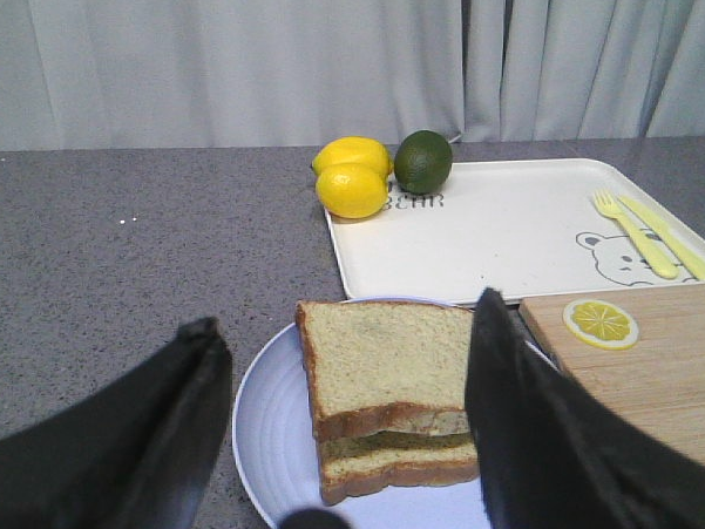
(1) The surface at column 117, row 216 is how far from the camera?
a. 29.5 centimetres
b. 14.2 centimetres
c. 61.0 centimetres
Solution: c. 61.0 centimetres
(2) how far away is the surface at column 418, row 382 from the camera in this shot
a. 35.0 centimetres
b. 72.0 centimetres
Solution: a. 35.0 centimetres
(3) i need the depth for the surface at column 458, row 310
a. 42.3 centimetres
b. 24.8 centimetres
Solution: a. 42.3 centimetres
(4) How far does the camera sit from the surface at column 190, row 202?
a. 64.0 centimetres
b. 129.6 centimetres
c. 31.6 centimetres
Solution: a. 64.0 centimetres
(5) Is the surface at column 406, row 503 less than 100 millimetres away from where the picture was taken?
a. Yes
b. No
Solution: b. No
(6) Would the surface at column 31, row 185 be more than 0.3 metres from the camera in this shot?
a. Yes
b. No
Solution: a. Yes
